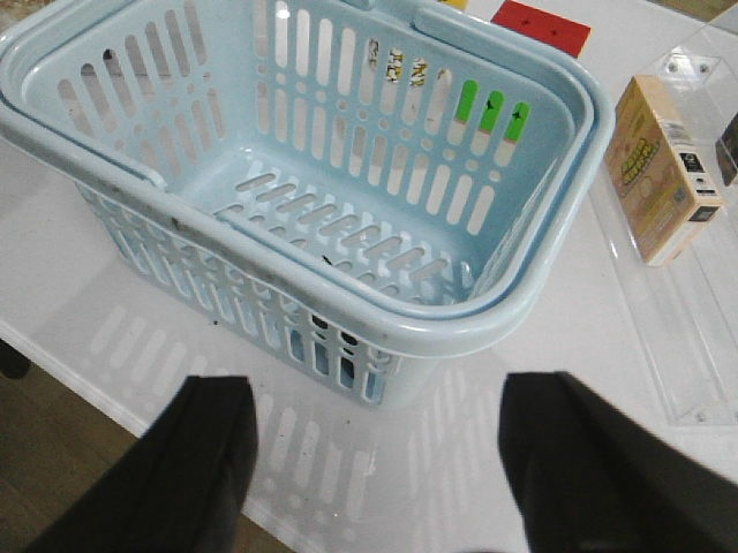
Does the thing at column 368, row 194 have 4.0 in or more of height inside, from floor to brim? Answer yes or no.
Yes.
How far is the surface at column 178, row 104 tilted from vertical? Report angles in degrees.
About 6°.
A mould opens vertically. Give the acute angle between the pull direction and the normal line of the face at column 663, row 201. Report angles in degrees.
About 89°.
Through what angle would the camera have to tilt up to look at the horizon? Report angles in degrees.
About 56°.
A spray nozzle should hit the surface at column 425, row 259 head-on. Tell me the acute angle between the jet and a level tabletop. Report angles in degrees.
About 89°.
